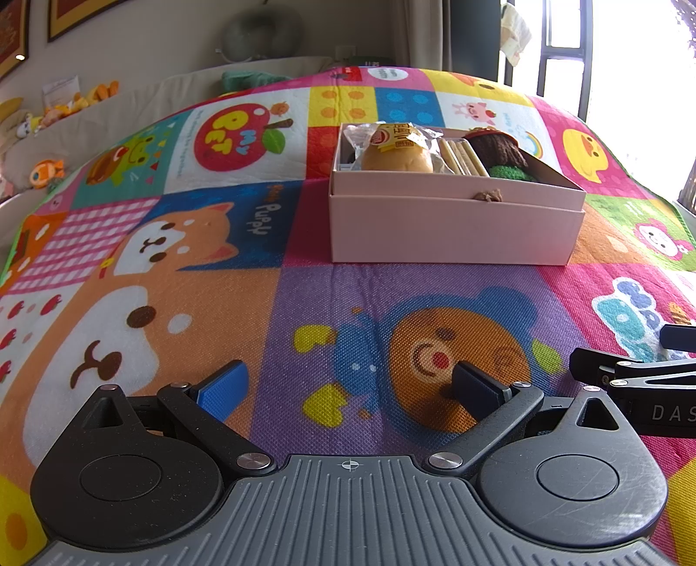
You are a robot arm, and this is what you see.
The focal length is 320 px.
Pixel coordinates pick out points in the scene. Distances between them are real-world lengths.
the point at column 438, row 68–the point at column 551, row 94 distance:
250.9 centimetres
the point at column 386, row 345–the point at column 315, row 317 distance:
4.5 centimetres
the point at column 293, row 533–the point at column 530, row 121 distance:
60.1 centimetres
